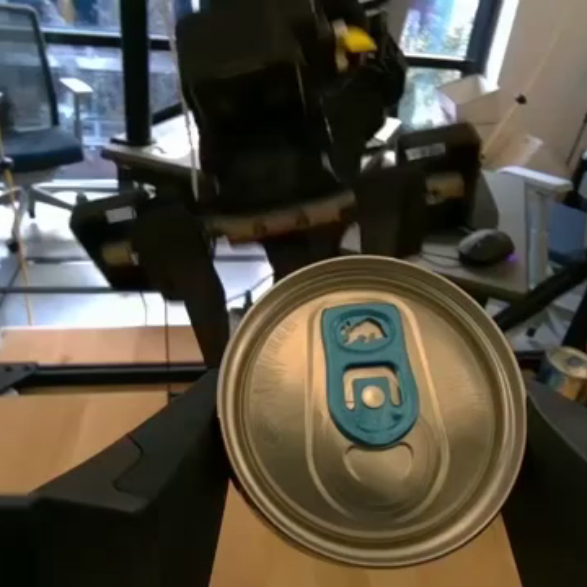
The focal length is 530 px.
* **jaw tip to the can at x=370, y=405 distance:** 3 cm
